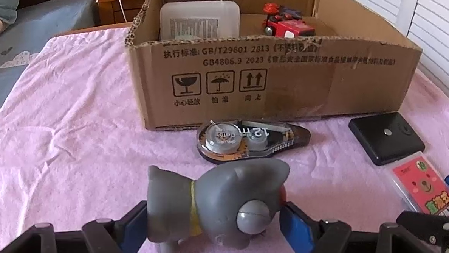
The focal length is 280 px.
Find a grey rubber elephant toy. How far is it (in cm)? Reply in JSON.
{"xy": [215, 207], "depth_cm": 12.1}
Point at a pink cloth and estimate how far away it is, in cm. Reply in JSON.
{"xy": [68, 150], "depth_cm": 20.6}
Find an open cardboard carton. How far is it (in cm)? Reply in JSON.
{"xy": [272, 74], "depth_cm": 19.8}
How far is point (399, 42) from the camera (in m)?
0.222
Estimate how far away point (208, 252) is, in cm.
15.2
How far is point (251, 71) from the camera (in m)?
0.194
